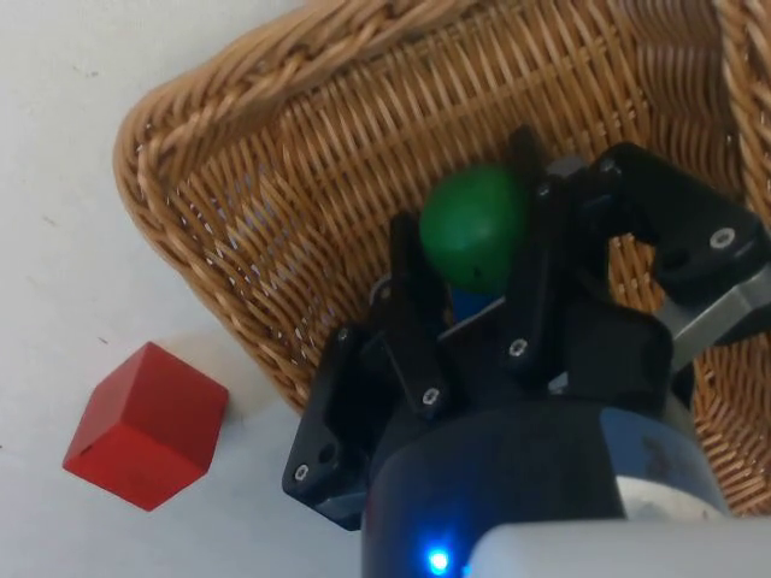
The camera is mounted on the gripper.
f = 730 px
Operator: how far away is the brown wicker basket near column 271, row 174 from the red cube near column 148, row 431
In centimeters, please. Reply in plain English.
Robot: It's about 13.3 cm.
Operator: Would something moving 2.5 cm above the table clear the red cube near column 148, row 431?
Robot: Nope.
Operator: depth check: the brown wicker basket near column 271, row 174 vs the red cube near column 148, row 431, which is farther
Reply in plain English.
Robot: the red cube
